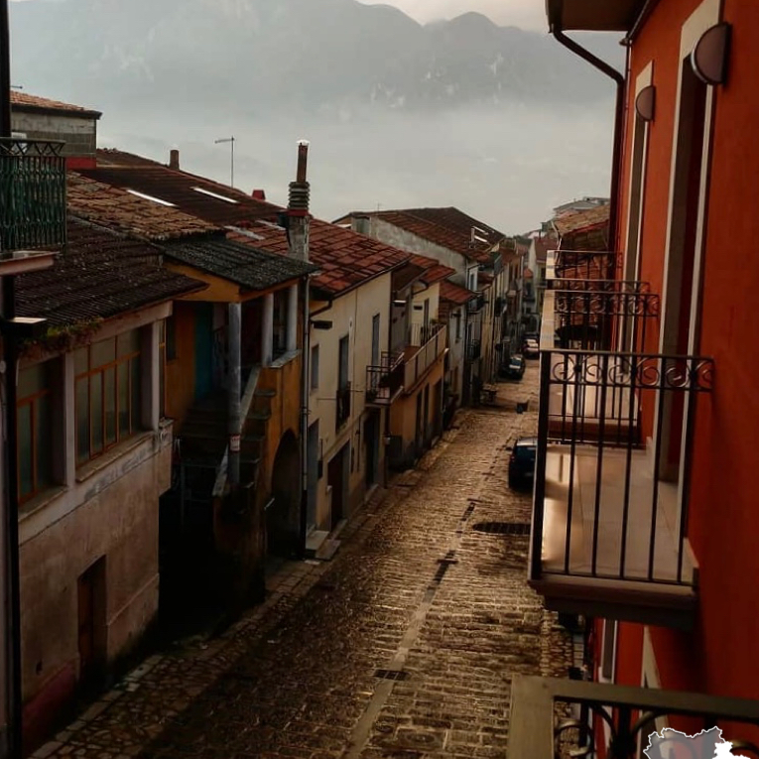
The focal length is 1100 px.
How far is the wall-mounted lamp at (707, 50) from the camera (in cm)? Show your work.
Edges: (719, 22), (712, 87)
Actual span: about 31.4 cm
Span in the image = sqrt((719 - 712)^2 + (87 - 22)^2) = 65 px
Depth = focal length * actual span / span in the image = 1100 * 31.4 / 65 = 531.4 cm
